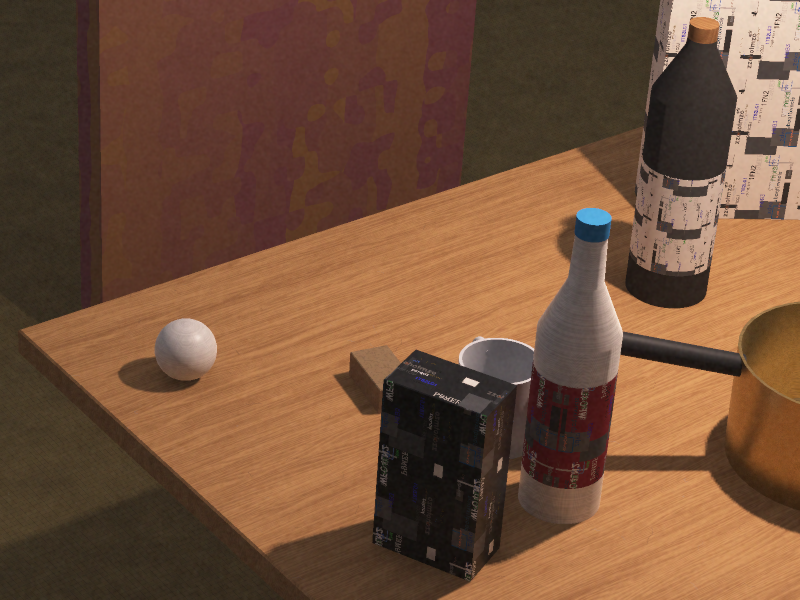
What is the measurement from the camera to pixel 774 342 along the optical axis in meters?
2.145

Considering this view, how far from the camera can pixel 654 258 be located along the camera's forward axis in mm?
2305

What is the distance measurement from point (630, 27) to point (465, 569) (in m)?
2.693

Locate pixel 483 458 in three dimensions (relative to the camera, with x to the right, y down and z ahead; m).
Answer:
(0.070, 0.134, 1.851)

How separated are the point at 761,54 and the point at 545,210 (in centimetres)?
30.0

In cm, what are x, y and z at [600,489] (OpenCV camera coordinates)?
(18.3, 17.3, 200.7)

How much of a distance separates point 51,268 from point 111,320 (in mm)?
1311

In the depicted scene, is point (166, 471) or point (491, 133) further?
point (491, 133)

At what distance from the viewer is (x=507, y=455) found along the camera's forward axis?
1903mm

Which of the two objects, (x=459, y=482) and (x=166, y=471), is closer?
(x=459, y=482)

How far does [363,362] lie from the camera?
2.154m

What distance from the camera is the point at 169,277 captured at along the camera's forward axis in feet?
10.759

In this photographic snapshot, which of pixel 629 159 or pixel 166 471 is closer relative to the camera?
pixel 166 471

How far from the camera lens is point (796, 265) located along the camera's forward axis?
242.4 centimetres

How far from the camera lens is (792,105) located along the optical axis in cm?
243.2

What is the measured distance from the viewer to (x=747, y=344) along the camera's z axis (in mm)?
2108

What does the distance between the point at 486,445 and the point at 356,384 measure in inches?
13.54
